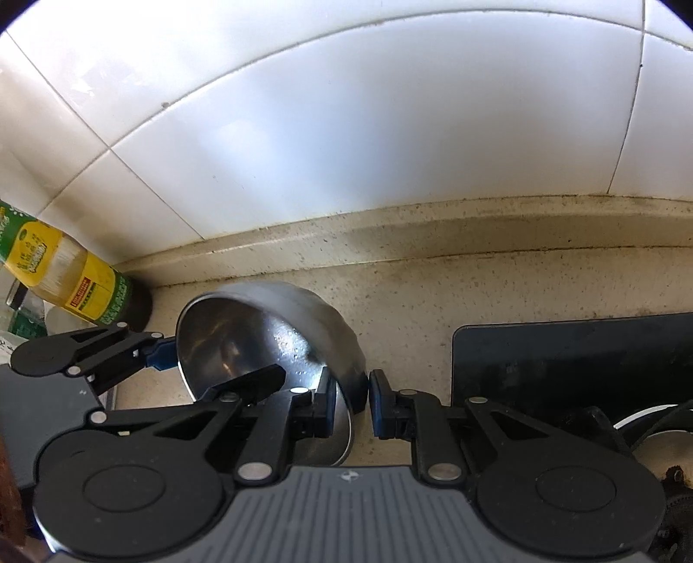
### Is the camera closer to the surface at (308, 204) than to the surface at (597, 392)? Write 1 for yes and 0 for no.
0

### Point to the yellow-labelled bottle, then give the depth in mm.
(74, 278), 228 millimeters

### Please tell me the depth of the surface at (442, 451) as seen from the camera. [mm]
63 millimeters

